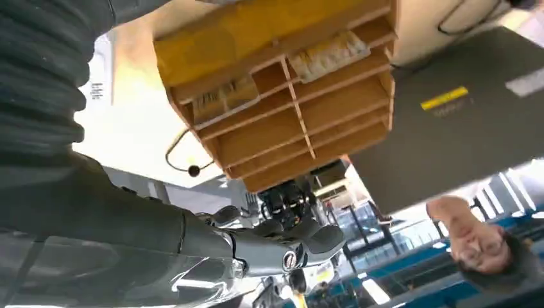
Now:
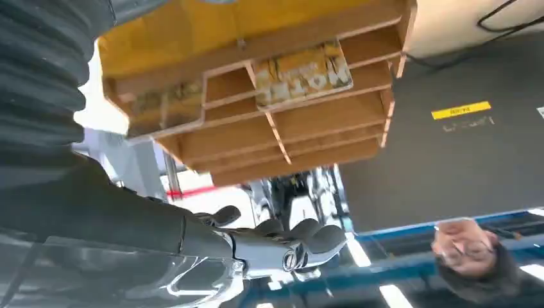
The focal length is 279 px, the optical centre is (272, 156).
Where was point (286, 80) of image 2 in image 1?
[318, 59]
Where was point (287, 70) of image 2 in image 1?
[316, 53]
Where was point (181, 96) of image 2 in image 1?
[234, 88]
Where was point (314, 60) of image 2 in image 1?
[335, 42]
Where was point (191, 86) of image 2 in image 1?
[241, 80]
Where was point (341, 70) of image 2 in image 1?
[358, 44]
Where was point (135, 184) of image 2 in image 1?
hidden
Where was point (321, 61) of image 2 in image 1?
[340, 42]
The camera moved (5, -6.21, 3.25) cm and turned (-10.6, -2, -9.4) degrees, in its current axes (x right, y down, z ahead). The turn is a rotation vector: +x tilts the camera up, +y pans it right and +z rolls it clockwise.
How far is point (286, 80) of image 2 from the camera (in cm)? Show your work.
Match in image 1: (318, 59)
Lens distortion: small
With the camera's turn undone = (318, 59) rotated by (10.6, 2, 9.4) degrees = (354, 7)
Shift in y = 7 - 80 = -73 px
Pixels from centre = 7 - 156 = -149 px
Depth = (focal length * move down - pixels from centre * move ahead) / shift = (279 * (-6.21) - (-149) * 3.25) / (-73) = (-1732.59 - (-484.25)) / (-73) = -1248.34 / (-73) = 17.1 cm
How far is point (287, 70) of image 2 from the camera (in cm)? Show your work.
Match in image 1: (316, 53)
Lens distortion: small
With the camera's turn undone = (316, 53) rotated by (10.6, 2, 9.4) degrees = (353, -1)
Shift in y = -1 - 70 = -71 px
Pixels from centre = -1 - 156 = -157 px
Depth = (focal length * move down - pixels from centre * move ahead) / shift = (279 * (-6.21) - (-157) * 3.25) / (-71) = (-1732.59 - (-510.25)) / (-71) = -1222.34 / (-71) = 17.2 cm
